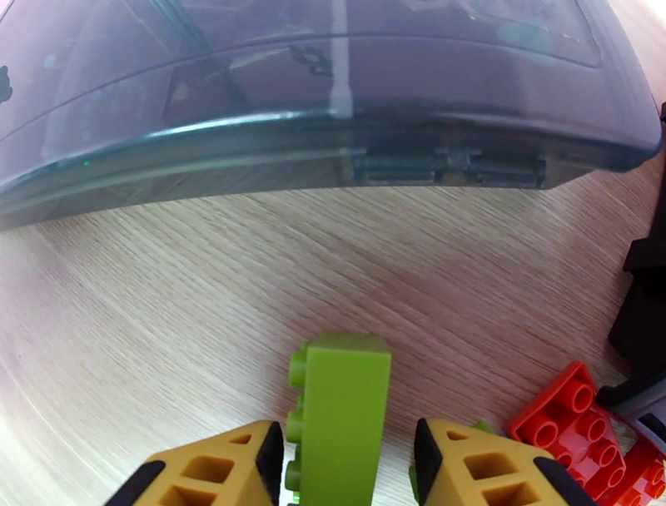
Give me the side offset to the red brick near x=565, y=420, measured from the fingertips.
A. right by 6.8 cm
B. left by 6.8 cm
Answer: A.
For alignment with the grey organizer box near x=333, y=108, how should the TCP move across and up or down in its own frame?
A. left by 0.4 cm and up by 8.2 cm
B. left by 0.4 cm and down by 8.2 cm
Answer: A.
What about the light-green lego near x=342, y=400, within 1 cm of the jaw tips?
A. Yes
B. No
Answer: B.
